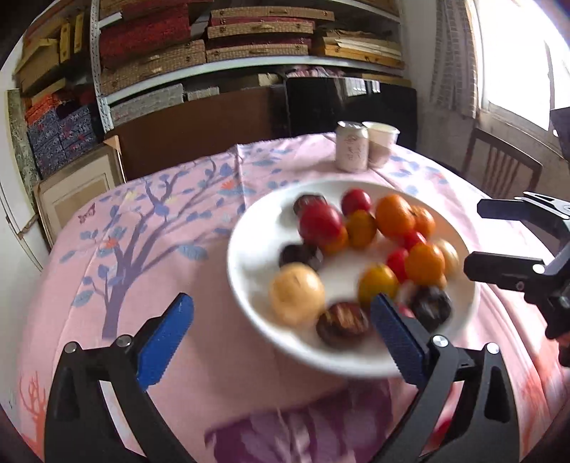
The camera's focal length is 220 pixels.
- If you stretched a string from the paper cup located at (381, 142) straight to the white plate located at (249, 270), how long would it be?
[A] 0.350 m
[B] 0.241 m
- [A] 0.350 m
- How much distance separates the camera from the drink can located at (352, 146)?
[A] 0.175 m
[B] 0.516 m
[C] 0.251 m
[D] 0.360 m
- [D] 0.360 m
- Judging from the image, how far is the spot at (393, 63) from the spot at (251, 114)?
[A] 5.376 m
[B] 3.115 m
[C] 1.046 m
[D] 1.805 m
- [C] 1.046 m
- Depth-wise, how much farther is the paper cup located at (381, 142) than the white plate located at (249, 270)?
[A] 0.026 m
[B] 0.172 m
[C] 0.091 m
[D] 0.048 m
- [B] 0.172 m
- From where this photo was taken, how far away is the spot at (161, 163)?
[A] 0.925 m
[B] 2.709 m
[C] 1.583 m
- [A] 0.925 m
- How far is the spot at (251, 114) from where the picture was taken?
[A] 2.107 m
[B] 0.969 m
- [B] 0.969 m
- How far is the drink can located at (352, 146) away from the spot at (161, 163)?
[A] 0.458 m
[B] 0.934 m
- [B] 0.934 m
